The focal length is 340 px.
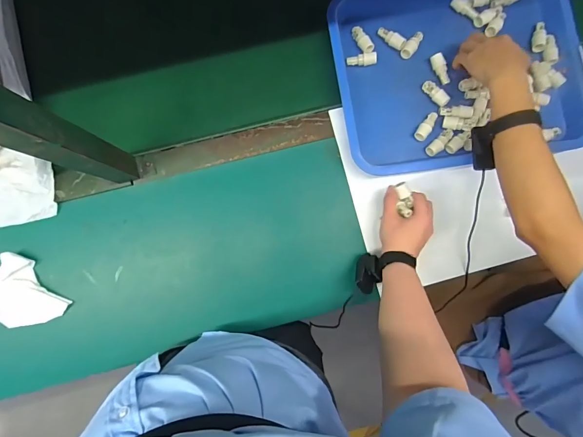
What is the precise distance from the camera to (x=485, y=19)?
63.1 centimetres

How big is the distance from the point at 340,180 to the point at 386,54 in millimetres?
250

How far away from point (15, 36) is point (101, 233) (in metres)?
0.37

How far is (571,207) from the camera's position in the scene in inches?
16.72

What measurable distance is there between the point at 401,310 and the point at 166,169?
451 mm

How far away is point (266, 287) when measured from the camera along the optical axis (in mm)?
646

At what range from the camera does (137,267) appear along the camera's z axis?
59.6 centimetres

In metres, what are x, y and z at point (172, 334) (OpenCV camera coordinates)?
(-0.211, 0.206, 0.601)

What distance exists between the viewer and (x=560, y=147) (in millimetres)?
629

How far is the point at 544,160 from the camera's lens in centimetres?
43.5

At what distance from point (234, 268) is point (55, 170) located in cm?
35.3

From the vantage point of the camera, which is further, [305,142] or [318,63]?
[318,63]

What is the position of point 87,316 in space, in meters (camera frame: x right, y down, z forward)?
(-0.352, 0.169, 0.587)

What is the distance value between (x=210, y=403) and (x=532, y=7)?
2.934ft

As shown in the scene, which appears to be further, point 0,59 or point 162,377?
point 0,59

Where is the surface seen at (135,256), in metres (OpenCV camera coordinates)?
(-0.274, 0.067, 0.597)

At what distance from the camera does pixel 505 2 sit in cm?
64.5

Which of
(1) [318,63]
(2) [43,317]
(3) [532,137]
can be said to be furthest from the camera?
(1) [318,63]

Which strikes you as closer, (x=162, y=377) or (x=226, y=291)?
(x=162, y=377)

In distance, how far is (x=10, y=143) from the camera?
0.34 m

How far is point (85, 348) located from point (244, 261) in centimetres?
30.7

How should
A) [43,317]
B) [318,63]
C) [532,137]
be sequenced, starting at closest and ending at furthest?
1. [532,137]
2. [43,317]
3. [318,63]

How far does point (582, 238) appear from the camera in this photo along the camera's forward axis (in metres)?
0.42
